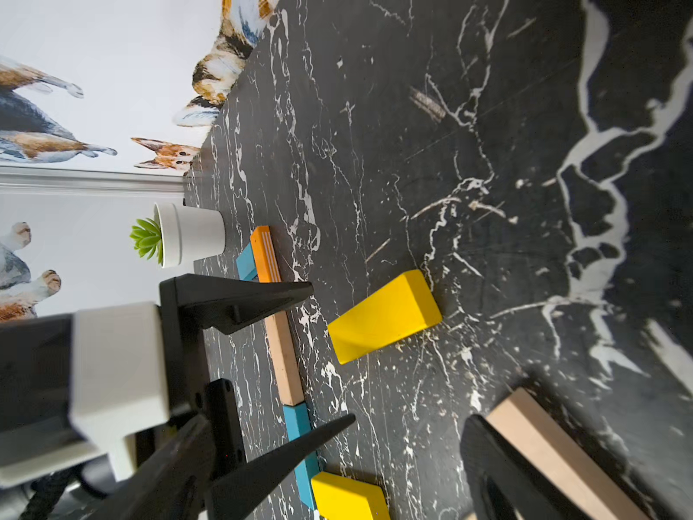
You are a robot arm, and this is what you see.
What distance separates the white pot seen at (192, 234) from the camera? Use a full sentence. The picture puts the white pot seen at (192, 234) at a depth of 41.8 cm.
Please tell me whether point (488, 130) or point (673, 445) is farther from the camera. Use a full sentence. Checking point (488, 130) against point (673, 445), the farther from the camera turns out to be point (488, 130).
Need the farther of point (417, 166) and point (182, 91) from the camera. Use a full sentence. Measured from the camera, the farther of point (417, 166) and point (182, 91) is point (182, 91).
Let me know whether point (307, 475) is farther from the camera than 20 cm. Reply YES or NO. YES
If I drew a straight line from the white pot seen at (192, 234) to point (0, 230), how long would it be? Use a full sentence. As the crow flies, the white pot seen at (192, 234) to point (0, 230) is 48.1 cm.
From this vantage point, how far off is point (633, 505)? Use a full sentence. The camera sees point (633, 505) at a depth of 10.5 cm.
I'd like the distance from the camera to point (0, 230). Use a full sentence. The camera sees point (0, 230) at a depth of 55.4 cm.
